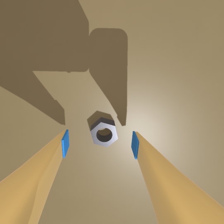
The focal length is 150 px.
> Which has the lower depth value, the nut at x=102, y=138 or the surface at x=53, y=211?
nut at x=102, y=138
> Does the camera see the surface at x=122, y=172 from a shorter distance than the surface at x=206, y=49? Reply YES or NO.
NO
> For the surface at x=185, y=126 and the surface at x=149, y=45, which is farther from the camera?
surface at x=185, y=126
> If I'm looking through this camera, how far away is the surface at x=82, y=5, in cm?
12.3
